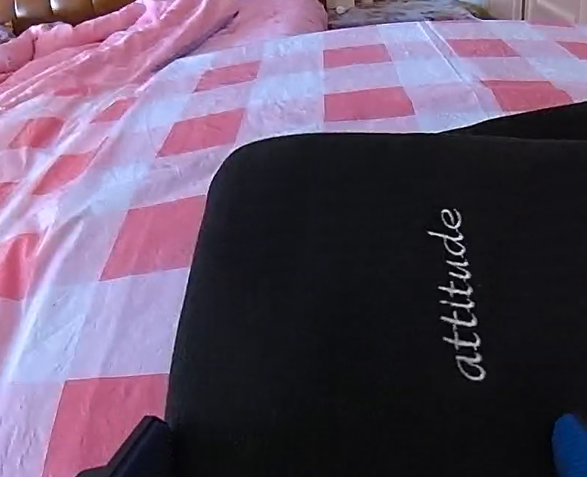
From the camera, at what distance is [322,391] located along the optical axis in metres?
0.109

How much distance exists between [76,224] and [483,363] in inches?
9.32

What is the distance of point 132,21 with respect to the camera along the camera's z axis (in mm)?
1206

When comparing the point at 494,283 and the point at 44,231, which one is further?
the point at 44,231

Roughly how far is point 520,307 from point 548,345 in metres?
0.015

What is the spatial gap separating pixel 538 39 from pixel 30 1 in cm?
181.3

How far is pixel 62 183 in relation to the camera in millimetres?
309

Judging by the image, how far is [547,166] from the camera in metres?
0.151

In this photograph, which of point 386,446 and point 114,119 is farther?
point 114,119

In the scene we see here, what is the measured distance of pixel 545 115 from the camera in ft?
0.657

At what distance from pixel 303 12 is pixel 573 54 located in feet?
3.100

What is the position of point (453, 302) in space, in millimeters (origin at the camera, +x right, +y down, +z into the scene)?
(45, 18, 124)

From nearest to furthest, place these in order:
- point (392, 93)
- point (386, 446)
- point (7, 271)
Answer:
1. point (386, 446)
2. point (7, 271)
3. point (392, 93)

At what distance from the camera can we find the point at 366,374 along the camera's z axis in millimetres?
111

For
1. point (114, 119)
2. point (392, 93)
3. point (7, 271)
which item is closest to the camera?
point (7, 271)

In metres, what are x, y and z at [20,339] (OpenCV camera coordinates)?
(-0.139, 0.045, 0.196)

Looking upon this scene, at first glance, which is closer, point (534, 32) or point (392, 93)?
point (392, 93)

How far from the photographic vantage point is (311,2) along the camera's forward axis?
49.29 inches

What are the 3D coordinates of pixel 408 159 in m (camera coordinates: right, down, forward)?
(0.042, -0.030, 0.166)

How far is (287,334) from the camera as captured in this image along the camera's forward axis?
4.80 inches

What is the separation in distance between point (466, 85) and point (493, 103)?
3.5 centimetres

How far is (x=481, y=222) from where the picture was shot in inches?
5.61

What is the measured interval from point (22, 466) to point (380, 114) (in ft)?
0.883
